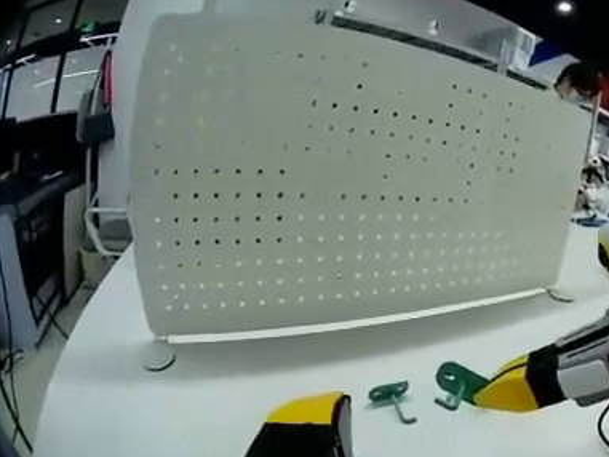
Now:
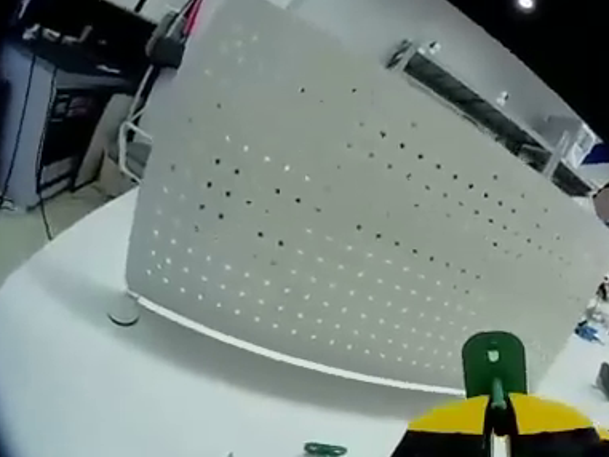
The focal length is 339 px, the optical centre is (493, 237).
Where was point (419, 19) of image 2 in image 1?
out of view
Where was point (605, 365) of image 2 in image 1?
out of view
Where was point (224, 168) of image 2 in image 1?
[203, 173]
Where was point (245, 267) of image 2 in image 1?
[254, 256]
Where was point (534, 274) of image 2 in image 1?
[520, 165]
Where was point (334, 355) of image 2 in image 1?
[364, 306]
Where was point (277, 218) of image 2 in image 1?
[267, 196]
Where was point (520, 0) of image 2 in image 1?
out of view
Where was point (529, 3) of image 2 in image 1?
out of view
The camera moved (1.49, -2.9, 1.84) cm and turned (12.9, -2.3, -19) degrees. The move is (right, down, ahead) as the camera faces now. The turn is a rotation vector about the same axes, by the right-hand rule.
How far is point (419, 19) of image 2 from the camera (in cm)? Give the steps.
Match in image 1: out of view, so can't triangulate
Depth ≈ 240.9 cm
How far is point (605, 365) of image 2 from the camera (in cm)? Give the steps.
Match in image 1: out of view, so can't triangulate
Depth ≈ 89.1 cm
